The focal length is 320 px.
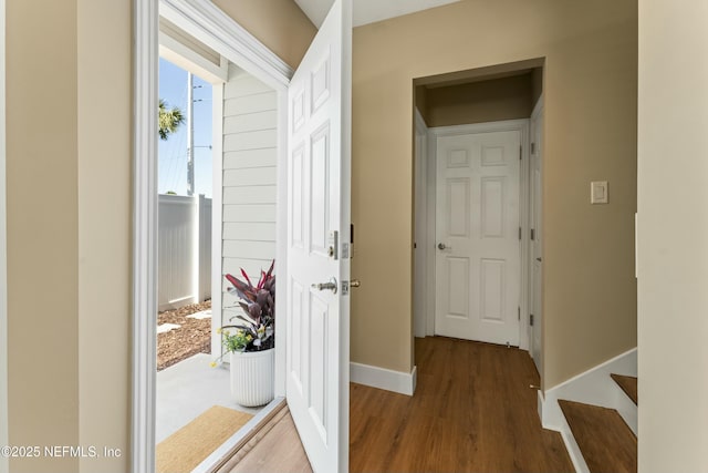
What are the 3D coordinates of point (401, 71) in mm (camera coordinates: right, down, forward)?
(319, -1119, 2150)

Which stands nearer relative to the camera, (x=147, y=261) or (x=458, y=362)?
(x=147, y=261)

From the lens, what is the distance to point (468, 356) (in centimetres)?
273

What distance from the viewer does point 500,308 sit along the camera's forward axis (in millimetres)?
2965

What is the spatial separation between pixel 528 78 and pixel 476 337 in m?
2.40

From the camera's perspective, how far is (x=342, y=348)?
1154mm

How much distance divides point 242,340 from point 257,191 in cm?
114

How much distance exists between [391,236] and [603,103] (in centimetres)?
138

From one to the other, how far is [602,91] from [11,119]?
7.94ft

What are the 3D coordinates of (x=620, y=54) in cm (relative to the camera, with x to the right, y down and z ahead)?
(139, -95, 166)

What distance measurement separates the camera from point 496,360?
8.62 ft

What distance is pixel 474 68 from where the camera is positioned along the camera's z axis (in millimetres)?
1944

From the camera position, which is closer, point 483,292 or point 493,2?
point 493,2

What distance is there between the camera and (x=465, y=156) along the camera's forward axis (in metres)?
3.08

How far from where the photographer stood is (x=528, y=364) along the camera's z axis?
8.32 ft

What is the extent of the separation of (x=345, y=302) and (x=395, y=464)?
91 cm

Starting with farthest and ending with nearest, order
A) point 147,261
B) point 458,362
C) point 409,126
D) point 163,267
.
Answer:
point 163,267 → point 458,362 → point 409,126 → point 147,261

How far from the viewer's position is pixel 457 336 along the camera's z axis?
3131 millimetres

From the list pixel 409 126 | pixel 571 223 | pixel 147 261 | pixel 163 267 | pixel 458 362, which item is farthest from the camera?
pixel 163 267

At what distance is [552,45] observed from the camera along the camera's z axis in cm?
178

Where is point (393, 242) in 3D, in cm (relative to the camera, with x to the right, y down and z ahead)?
(27, 4, 220)

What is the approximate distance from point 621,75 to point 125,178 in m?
2.31

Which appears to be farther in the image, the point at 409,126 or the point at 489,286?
the point at 489,286
